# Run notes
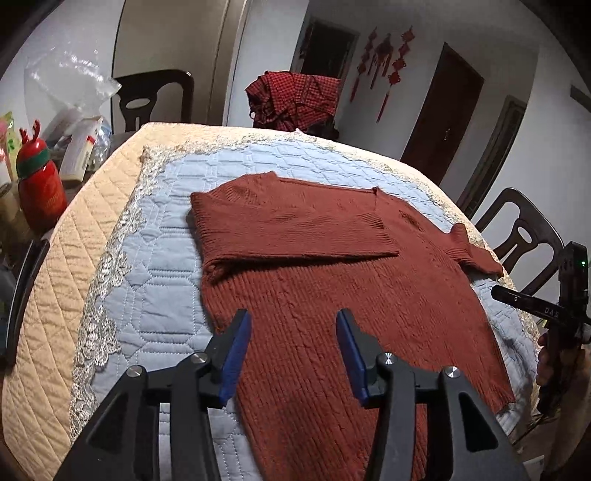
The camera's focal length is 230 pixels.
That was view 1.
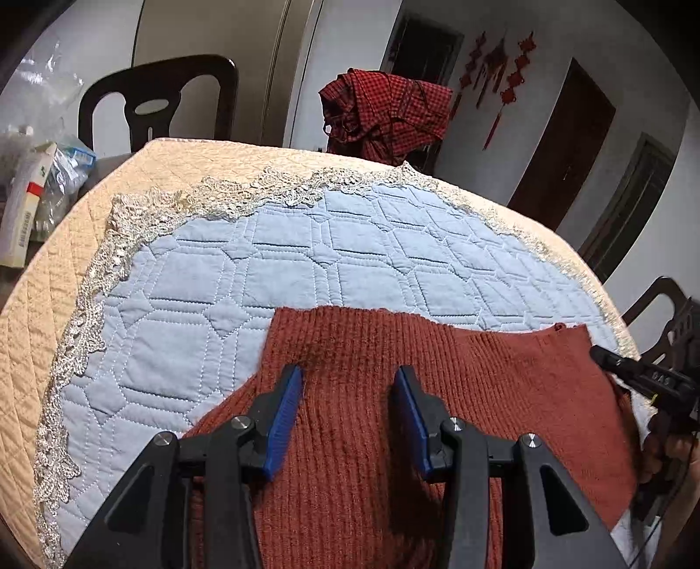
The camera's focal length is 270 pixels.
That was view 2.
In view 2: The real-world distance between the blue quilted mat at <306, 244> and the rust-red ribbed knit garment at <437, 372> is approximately 0.131 m.
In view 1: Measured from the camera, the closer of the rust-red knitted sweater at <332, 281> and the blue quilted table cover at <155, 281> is the blue quilted table cover.
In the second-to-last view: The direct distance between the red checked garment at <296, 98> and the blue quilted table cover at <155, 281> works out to 1.112 m.
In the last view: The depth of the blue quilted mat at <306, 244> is 0.201 m.
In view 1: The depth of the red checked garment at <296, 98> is 0.935 m.
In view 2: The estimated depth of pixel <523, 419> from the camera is 0.124 m.
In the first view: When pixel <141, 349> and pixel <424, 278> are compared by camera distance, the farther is pixel <424, 278>.
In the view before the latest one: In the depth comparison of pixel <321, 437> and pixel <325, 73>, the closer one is pixel <321, 437>.
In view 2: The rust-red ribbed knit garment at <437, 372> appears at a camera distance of 0.138 m.
